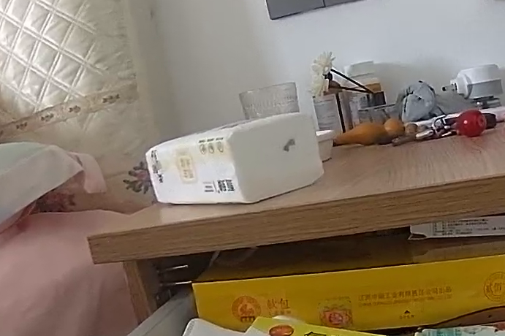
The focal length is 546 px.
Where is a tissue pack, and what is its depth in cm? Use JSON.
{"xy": [236, 158], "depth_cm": 39.1}
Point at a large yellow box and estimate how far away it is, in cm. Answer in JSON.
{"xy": [369, 285], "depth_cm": 39.3}
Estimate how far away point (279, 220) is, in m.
0.368
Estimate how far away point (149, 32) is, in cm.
81.2
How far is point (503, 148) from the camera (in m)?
0.417
